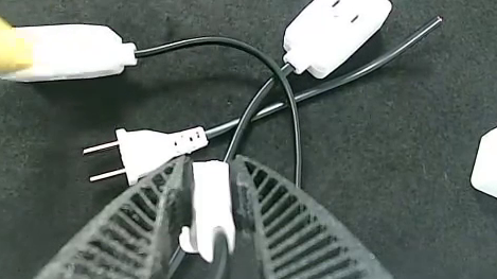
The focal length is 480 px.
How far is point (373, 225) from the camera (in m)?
0.213
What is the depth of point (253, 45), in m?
0.241
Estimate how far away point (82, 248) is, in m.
0.095
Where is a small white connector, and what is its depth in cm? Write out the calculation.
Position in the image: (68, 51)
Opposite edges: (66, 25), (69, 79)
Size in the image = √((69 − 66)² + (79 − 25)²) = 54 px
Physical size ≈ 2.3 cm
Distance = focal length × physical size / size in the image = 480 × 2.3 / 54 = 20.4 cm
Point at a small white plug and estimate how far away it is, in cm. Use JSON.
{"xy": [145, 151], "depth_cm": 20.5}
